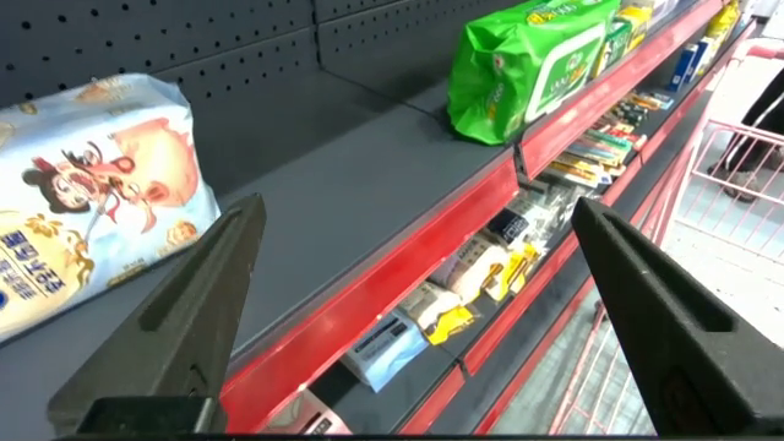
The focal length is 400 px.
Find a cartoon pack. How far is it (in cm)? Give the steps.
Location: (86, 183)
Edge pixels: (56, 94), (112, 284)
Apparent size = √((112 − 56)² + (284 − 94)²) = 198 px
True size ≈ 12.6 cm
Distance = focal length × true size / apparent size = 400 × 12.6 / 198 = 25.5 cm
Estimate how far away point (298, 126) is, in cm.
43.3
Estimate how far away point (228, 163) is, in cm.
38.2
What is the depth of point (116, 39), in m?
0.382
